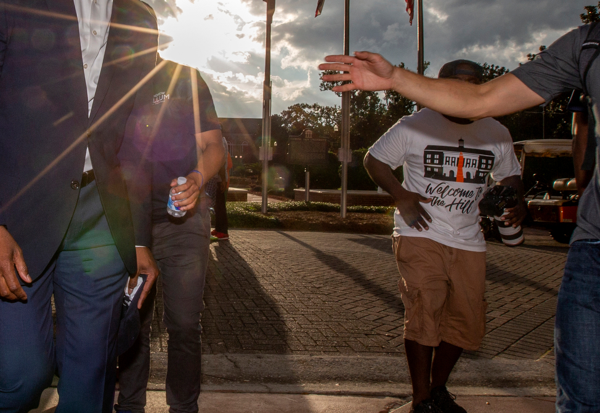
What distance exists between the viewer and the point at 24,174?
195cm

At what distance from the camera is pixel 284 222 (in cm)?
1499

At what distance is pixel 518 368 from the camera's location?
4.82 meters

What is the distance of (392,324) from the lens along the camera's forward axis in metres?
5.98

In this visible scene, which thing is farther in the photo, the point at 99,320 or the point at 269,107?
the point at 269,107

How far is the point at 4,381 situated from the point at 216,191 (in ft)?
25.3

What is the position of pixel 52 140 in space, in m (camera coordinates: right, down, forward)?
(-0.78, -0.21, 1.98)

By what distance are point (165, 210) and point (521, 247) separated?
11053 millimetres

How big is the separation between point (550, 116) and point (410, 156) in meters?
73.7

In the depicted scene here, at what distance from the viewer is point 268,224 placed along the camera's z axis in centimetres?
1470

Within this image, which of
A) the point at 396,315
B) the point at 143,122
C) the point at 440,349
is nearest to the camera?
the point at 143,122

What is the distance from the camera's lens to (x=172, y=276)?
3.07 metres

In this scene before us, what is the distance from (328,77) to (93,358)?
1238 mm

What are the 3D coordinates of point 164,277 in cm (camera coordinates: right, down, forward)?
(-64, 34, 308)

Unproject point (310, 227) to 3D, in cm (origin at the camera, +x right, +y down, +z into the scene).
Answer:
(17, 44, 1457)

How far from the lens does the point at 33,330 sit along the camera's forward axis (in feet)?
6.68

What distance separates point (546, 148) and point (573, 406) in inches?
836

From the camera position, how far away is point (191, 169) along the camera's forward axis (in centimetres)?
262

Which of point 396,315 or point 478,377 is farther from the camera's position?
point 396,315

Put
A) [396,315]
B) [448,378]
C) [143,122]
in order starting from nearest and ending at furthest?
[143,122], [448,378], [396,315]

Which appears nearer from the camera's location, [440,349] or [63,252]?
[63,252]

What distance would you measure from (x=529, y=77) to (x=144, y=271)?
148 centimetres

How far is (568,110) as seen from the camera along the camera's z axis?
102 inches
